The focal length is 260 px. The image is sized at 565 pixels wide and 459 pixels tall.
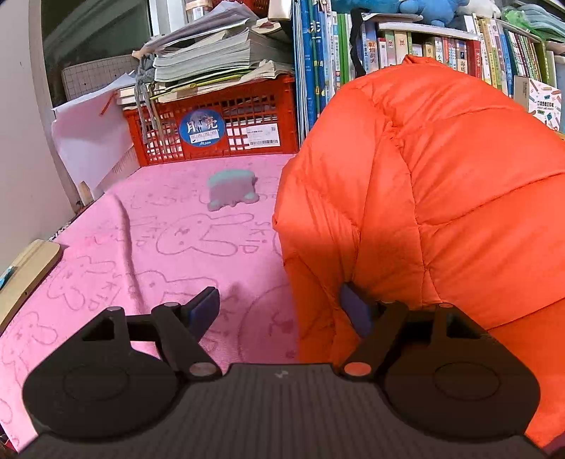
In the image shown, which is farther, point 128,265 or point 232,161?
point 232,161

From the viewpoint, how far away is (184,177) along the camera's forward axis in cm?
41.1

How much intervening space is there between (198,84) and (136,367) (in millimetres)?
388

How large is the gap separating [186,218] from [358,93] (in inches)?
9.19

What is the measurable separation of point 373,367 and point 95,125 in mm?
563

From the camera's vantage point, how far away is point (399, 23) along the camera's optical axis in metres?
0.314

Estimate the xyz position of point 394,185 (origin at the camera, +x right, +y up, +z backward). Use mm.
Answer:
(53, 20, -114)

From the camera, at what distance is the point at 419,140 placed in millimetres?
112

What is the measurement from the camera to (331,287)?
0.418 feet

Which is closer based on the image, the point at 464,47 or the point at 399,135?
the point at 399,135

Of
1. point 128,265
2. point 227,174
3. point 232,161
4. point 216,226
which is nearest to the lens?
point 128,265

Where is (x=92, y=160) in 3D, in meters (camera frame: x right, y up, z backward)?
(-0.362, 0.130, -0.398)

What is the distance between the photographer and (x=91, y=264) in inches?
9.31

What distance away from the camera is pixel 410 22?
0.314m

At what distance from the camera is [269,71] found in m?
0.316

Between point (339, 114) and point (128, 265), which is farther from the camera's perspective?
point (128, 265)

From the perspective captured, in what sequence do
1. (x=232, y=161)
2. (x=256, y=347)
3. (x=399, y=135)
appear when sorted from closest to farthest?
(x=399, y=135) → (x=256, y=347) → (x=232, y=161)

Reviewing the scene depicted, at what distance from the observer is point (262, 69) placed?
1.031 ft

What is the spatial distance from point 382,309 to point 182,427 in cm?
7.9

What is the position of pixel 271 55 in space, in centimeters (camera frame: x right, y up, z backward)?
(-1.8, 28.9, -37.5)

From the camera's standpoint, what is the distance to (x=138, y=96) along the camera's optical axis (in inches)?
16.01

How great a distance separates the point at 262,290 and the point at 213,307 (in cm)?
6.5

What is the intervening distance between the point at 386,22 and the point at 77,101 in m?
0.566
